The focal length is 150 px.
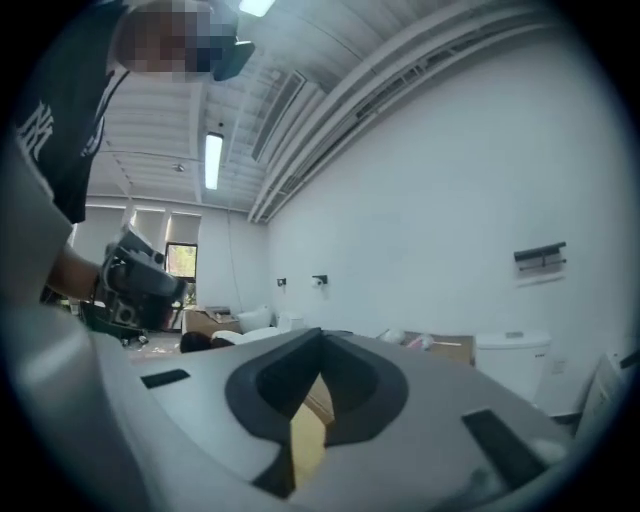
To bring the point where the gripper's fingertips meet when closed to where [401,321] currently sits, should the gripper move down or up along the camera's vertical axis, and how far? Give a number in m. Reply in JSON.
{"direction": "down", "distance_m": 0.409}

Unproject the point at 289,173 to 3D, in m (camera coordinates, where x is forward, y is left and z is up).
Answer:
(1.829, 0.467, 1.066)

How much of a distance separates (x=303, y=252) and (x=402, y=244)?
1.301 meters

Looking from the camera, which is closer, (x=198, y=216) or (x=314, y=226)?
(x=314, y=226)

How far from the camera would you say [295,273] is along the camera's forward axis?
84.16 inches

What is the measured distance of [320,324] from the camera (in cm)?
163.4

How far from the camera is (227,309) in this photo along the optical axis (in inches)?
92.93

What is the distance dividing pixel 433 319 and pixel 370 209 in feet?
3.000

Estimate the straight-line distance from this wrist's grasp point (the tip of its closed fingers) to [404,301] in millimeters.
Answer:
1016

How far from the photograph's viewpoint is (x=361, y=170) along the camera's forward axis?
4.097 feet

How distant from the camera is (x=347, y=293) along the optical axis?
52.83 inches

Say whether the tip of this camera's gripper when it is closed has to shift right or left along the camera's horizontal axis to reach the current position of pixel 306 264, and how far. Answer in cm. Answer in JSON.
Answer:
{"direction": "left", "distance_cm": 22.7}

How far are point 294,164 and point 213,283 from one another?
8.799ft

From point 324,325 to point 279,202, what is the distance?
224.4cm

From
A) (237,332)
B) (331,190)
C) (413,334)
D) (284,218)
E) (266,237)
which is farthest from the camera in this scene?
(266,237)

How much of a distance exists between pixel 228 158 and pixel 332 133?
4.648ft

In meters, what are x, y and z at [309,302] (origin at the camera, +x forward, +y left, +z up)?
(1.822, 0.191, -0.599)

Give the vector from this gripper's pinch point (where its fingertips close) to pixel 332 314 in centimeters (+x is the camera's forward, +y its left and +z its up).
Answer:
(137.4, -8.4, -56.1)

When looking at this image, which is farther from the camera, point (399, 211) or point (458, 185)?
point (399, 211)

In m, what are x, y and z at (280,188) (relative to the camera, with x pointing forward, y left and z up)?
(2.253, 0.709, 1.052)

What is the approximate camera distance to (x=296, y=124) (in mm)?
1201

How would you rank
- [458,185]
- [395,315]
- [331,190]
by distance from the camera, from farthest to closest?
[331,190]
[395,315]
[458,185]

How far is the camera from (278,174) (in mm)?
1863

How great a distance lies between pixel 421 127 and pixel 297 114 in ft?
3.666

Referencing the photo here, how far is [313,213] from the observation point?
1.838 meters

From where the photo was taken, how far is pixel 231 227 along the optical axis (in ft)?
9.771
